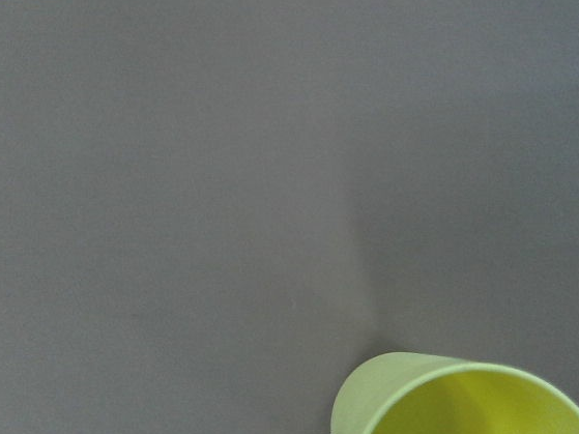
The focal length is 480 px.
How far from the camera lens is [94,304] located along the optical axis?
0.667 ft

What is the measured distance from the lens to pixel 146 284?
0.205 metres

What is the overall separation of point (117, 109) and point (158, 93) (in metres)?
0.019

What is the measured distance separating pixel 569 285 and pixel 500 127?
7.8 cm

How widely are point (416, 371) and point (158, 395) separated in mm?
105

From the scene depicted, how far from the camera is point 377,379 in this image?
0.177m

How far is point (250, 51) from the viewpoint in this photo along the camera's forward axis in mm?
217

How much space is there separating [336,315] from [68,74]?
156mm

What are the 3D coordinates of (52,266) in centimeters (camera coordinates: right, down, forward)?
(-9.9, 2.1, 20.4)

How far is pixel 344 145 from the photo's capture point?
21.5cm

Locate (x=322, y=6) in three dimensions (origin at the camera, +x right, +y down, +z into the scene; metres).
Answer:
(0.015, -0.097, 0.221)

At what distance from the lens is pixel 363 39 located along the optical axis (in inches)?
8.67

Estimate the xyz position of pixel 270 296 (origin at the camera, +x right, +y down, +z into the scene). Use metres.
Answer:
(-0.008, 0.034, 0.207)

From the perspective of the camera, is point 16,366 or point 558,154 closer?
point 16,366

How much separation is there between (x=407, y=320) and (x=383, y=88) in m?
0.105

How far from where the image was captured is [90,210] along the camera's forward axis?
0.207 metres

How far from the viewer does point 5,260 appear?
20.3 centimetres

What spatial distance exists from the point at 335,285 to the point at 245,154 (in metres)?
0.069

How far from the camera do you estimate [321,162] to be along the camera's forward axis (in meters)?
0.214
